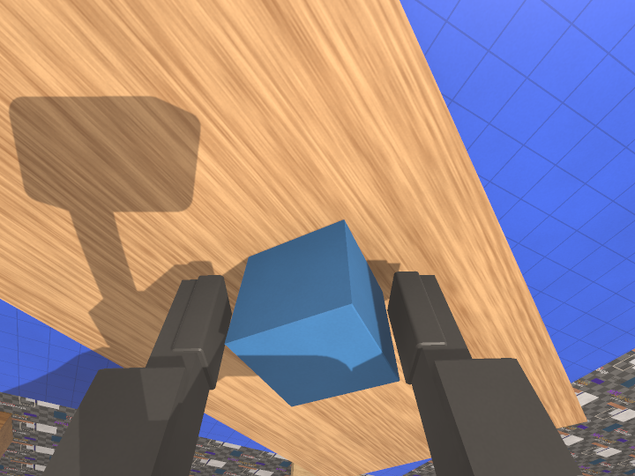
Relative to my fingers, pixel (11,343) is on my left.
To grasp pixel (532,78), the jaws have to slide right.
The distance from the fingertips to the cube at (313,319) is 3 cm.
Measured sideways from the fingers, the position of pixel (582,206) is 11 cm to the right.
